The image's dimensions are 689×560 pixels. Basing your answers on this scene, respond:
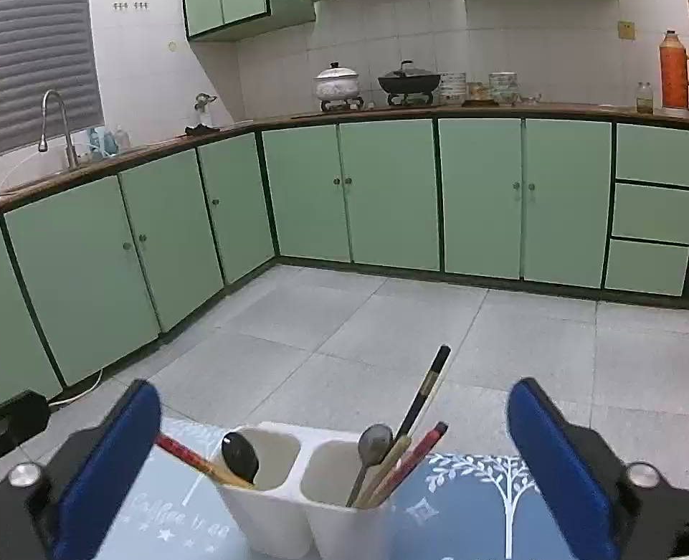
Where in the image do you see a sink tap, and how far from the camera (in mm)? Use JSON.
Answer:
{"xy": [72, 154], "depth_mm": 1632}

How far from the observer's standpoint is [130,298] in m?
1.57

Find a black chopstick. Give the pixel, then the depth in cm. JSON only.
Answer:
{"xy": [427, 388], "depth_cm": 32.1}

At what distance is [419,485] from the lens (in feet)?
1.41

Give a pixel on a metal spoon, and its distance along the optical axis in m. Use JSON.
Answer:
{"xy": [373, 445], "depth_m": 0.339}

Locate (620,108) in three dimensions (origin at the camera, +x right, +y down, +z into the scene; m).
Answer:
(1.109, -0.672, 1.408)

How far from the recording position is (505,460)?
441 millimetres

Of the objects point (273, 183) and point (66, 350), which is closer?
point (66, 350)

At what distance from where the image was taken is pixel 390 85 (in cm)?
191.8

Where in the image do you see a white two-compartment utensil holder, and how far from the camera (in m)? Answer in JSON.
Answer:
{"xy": [312, 513], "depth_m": 0.302}

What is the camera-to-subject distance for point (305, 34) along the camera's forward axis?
2324 mm

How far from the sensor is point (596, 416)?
1092 mm

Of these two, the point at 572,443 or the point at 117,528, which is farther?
the point at 117,528

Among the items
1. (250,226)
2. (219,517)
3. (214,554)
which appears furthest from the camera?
(250,226)

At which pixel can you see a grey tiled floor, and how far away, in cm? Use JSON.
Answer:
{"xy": [406, 320], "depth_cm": 174.1}

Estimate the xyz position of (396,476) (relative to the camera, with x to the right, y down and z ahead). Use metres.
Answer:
(0.033, 0.125, 0.258)

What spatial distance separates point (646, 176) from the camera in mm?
1349

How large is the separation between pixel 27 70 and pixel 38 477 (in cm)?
219.3

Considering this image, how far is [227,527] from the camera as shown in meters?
0.40

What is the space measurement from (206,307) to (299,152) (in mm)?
879

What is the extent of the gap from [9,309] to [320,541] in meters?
1.38

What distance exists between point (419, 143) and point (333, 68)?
0.68 meters

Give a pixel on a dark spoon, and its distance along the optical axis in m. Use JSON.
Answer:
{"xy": [239, 459], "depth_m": 0.357}
